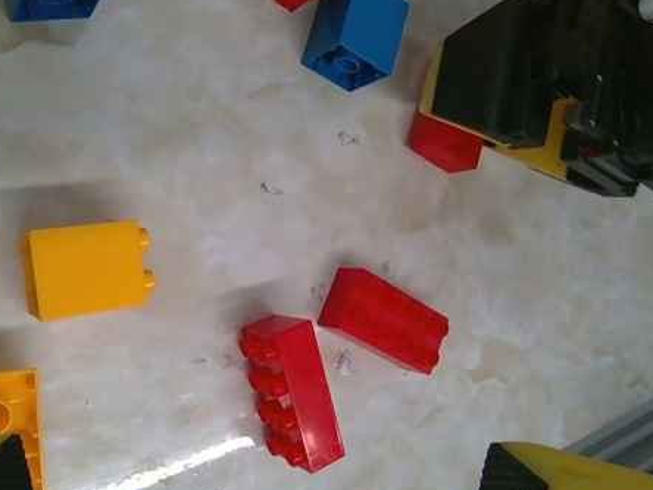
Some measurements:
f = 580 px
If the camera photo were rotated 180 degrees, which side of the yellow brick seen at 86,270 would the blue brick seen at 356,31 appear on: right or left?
left
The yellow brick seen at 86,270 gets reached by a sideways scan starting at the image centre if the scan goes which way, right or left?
left
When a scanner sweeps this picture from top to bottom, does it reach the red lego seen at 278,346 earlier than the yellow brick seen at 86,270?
no
